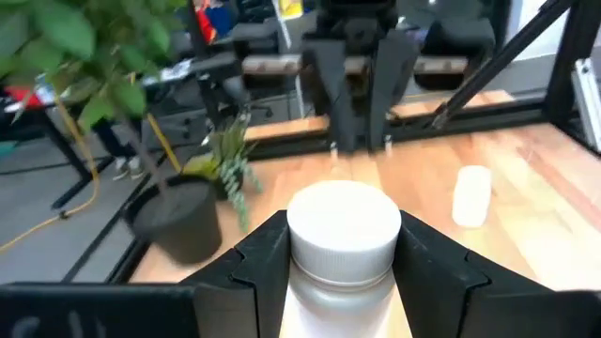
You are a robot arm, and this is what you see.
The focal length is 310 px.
> From where the camera stands, is the spot at pixel (46,176) or the white pill bottle located at (343,245) closer?
Weighing the spot at pixel (46,176) against the white pill bottle located at (343,245) for camera distance, the nearer is the white pill bottle located at (343,245).
> In this picture, how far from the camera is the spot at pixel (57,236)?
The spot at pixel (57,236) appears at a camera distance of 196 cm.
> Can you tell me whether the spot at pixel (476,92) or the spot at pixel (200,41) is closer to the camera?
Of the spot at pixel (476,92) and the spot at pixel (200,41), the camera is closer to the spot at pixel (476,92).
> Checking: how far is the white pill bottle located at (343,245) from the spot at pixel (476,92)?
The distance of the white pill bottle located at (343,245) from the spot at pixel (476,92) is about 56 cm.
> How far is the spot at pixel (71,133) to the spot at pixel (46,176)?
The vector from the spot at pixel (71,133) to the spot at pixel (46,176) has a length of 47 cm.
